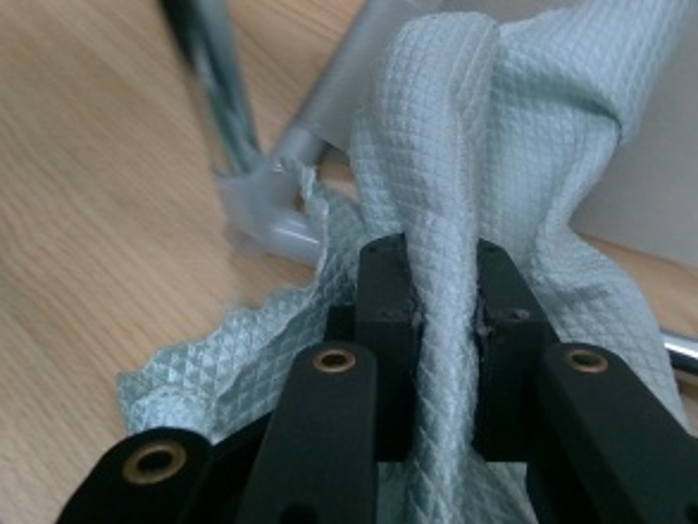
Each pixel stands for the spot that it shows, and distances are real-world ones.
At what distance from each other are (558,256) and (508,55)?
0.043 m

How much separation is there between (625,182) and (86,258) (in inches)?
5.38

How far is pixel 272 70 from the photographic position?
155 mm

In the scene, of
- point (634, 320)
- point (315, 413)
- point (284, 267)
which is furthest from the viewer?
point (284, 267)

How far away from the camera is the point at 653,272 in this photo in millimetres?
119

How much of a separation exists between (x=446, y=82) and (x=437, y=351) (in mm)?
49

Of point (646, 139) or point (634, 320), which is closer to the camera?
point (634, 320)

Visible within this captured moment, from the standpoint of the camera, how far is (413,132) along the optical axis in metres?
0.091

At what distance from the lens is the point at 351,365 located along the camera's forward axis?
70mm

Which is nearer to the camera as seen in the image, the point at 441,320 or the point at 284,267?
the point at 441,320

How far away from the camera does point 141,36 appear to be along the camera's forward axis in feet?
0.535

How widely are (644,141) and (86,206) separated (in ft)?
0.491

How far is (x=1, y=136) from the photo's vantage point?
14.5 centimetres

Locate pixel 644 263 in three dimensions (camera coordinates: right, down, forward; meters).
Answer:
(0.072, 0.000, 0.121)

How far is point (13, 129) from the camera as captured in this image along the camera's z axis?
0.479 feet

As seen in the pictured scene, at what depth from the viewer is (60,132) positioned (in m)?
0.144

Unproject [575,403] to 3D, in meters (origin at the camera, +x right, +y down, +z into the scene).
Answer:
(0.027, 0.017, 0.060)
